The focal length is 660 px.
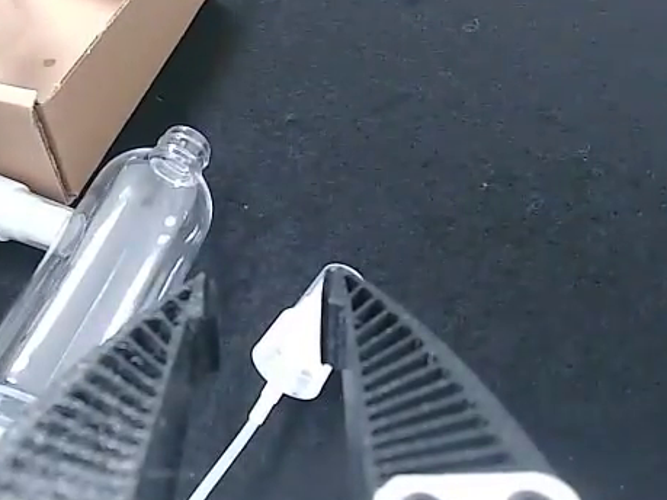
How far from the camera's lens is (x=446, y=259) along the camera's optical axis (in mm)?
230

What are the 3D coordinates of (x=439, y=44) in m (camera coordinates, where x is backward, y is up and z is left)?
(-0.296, 0.092, -0.047)

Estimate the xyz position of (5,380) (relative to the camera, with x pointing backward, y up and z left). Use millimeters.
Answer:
(-162, -33, 82)

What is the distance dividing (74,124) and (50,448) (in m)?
0.154

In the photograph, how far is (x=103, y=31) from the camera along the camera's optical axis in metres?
0.219

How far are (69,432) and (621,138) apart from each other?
24.1 cm

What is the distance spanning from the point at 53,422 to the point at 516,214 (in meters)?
0.187

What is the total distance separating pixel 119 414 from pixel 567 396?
5.89 inches

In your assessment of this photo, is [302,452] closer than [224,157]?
Yes

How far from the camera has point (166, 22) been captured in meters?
0.269

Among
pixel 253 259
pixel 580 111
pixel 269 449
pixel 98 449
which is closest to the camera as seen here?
pixel 98 449

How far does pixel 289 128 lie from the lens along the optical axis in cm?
26.2

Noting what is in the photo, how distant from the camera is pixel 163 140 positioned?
0.711 feet

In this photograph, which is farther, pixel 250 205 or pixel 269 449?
pixel 250 205

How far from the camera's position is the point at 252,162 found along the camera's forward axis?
0.250 metres

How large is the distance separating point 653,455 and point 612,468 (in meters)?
0.013

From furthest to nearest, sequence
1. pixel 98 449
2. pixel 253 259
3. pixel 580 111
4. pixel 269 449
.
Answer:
pixel 580 111 → pixel 253 259 → pixel 269 449 → pixel 98 449

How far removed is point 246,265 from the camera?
0.224 m

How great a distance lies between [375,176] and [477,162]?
0.040 meters

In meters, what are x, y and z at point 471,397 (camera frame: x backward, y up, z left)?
(-0.102, -0.022, -0.020)

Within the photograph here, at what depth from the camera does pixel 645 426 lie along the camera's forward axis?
202mm

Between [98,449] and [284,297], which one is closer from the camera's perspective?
[98,449]

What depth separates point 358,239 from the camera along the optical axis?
0.764 ft
